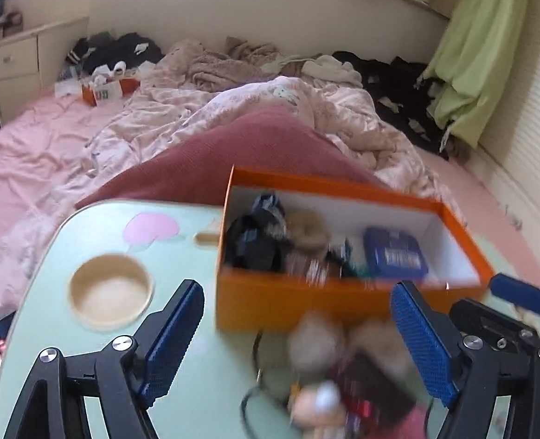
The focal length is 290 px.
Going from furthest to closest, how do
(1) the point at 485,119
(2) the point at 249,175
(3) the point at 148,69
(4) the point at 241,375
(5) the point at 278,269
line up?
(3) the point at 148,69
(1) the point at 485,119
(2) the point at 249,175
(5) the point at 278,269
(4) the point at 241,375

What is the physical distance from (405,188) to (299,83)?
0.353m

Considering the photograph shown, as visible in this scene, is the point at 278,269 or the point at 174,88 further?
the point at 174,88

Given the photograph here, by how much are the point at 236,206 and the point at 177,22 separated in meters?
1.255

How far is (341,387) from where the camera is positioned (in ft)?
0.480

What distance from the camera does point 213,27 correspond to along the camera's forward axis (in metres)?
1.076

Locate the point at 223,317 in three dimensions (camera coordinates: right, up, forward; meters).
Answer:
(-0.033, -0.068, 0.187)

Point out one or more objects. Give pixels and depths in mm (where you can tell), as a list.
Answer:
- fluffy beige toy [320,339]: 167 mm
- orange box [297,302]: 172 mm
- black lace cloth [253,244]
- pink bed [65,139]: 645 mm
- blue tin [395,258]: 262 mm

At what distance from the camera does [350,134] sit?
665 millimetres

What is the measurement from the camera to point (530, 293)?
0.133 m

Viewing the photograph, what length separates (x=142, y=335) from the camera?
76 millimetres

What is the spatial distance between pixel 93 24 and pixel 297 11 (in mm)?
1043

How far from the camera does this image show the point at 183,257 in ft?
0.820

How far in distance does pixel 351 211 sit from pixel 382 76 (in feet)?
3.879

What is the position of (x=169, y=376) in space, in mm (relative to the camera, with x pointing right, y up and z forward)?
(-32, -48, 74)

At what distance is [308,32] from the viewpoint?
3.625 feet

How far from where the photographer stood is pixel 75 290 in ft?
0.638

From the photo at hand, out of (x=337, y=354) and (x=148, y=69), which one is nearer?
(x=337, y=354)
